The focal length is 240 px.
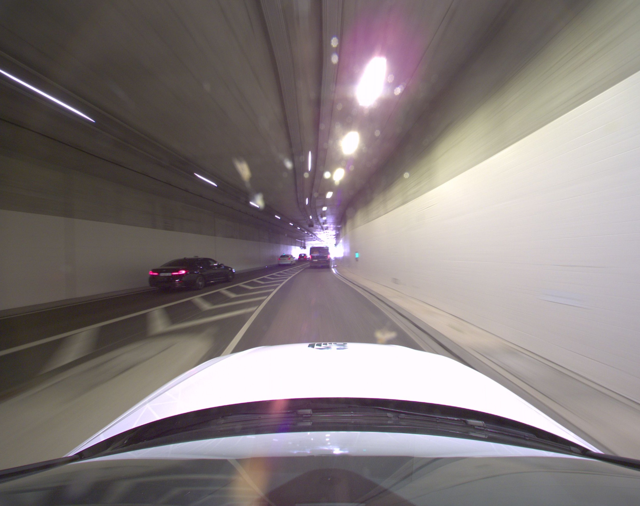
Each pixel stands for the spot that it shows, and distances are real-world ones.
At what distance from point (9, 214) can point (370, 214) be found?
13.0 m

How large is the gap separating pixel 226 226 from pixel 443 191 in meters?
19.2

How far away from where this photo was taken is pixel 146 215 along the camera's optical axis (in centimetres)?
1253

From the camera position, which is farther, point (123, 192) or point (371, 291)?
point (123, 192)

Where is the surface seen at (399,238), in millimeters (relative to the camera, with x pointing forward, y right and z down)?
(8569, 2697, -479)

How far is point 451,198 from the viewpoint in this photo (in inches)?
208

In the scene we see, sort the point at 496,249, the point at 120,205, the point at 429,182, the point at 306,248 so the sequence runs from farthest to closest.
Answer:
1. the point at 306,248
2. the point at 120,205
3. the point at 429,182
4. the point at 496,249

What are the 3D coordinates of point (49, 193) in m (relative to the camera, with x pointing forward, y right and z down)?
(8.46, -9.74, -2.02)

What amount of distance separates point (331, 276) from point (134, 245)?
1076 centimetres

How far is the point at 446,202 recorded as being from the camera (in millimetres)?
5516

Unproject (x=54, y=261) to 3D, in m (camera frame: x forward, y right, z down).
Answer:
(8.55, -9.63, 0.35)

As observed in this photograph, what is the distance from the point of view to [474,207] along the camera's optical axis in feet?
14.9

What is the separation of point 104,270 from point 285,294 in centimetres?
805

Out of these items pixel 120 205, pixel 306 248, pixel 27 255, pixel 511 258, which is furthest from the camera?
pixel 306 248

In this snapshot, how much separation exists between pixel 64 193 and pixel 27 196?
1144 mm

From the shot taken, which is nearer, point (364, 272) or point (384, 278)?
point (384, 278)

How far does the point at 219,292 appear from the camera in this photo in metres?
9.69

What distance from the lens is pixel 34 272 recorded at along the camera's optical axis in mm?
7977

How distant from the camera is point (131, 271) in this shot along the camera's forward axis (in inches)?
454

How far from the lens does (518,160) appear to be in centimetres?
351

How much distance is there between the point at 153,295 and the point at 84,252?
3.26 metres

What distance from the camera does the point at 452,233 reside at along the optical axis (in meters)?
5.32

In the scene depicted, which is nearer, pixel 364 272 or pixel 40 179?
pixel 40 179
